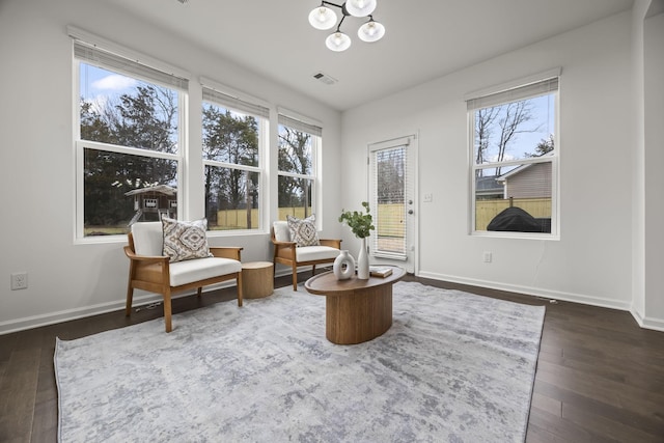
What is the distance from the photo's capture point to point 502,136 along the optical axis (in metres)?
3.41

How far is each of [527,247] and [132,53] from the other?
14.9 ft

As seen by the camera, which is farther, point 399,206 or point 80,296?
point 399,206

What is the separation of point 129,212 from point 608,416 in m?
3.72

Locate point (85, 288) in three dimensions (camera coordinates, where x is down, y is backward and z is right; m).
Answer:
(0.59, -2.44, -2.16)

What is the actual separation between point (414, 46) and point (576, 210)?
2433 mm

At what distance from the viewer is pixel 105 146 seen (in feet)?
8.52

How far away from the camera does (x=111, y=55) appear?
8.52ft

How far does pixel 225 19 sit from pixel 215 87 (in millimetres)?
801

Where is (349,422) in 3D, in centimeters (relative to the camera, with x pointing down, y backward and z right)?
(86, -119, 7)

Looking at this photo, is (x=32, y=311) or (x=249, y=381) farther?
(x=32, y=311)

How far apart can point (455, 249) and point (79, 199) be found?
13.5 feet

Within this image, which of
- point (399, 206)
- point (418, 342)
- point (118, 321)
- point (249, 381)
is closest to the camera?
point (249, 381)

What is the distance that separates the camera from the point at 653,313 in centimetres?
218

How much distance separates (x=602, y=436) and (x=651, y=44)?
2.88 metres

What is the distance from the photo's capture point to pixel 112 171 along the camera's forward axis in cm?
267

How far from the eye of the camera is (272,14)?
103 inches

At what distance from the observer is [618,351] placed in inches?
71.6

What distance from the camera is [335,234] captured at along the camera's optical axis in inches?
197

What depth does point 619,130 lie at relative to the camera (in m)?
2.64

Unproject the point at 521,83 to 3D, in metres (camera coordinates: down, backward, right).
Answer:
(-1.56, -3.16, 2.14)

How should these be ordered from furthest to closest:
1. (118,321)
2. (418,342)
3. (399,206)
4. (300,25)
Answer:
(399,206)
(300,25)
(118,321)
(418,342)
